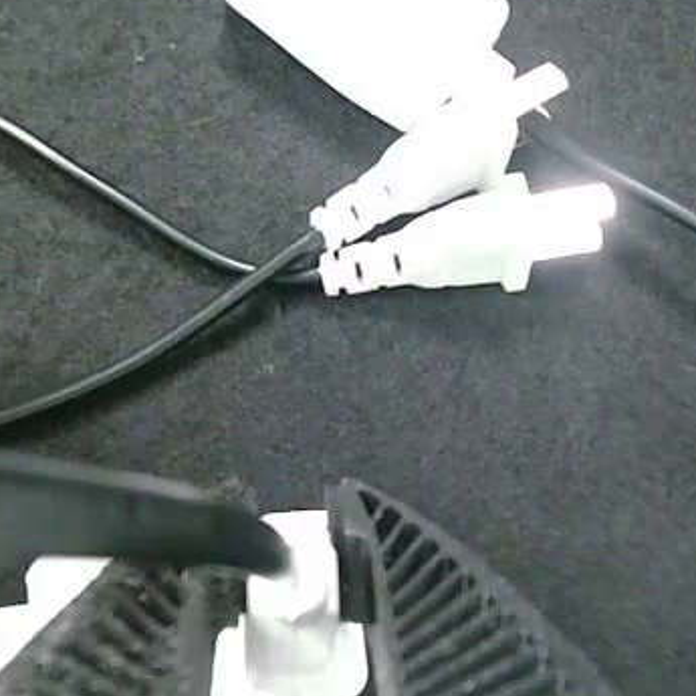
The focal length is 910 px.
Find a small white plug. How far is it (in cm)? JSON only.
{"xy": [485, 239], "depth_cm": 16.0}
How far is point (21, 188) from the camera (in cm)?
16.8
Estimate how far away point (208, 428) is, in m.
0.163
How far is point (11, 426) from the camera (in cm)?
15.8
